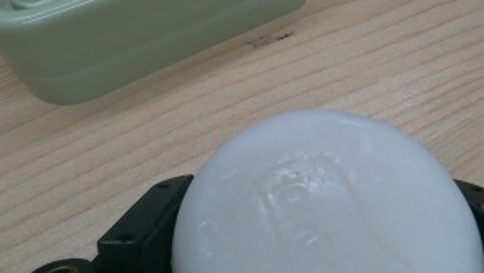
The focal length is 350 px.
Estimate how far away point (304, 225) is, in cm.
6.8
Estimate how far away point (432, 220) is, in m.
0.069
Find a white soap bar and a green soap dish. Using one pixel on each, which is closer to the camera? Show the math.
White soap bar: at (328, 255), depth ≈ 6.6 cm
Green soap dish: at (82, 36), depth ≈ 10.9 cm
Depths: 6.6 < 10.9
Answer: white soap bar
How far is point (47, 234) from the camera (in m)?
0.106
